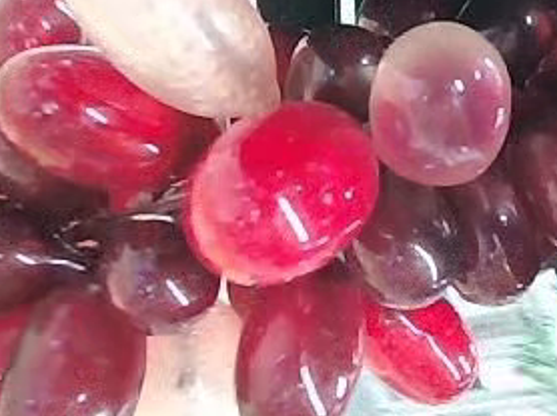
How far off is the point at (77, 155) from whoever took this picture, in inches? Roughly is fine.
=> around 3in
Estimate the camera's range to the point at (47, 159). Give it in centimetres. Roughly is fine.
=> around 9cm
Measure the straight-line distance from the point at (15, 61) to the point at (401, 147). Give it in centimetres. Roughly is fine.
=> around 5cm
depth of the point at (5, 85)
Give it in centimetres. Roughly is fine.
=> around 9cm
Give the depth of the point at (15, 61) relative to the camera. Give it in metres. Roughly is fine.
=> around 0.09m
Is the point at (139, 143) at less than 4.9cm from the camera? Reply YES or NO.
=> NO
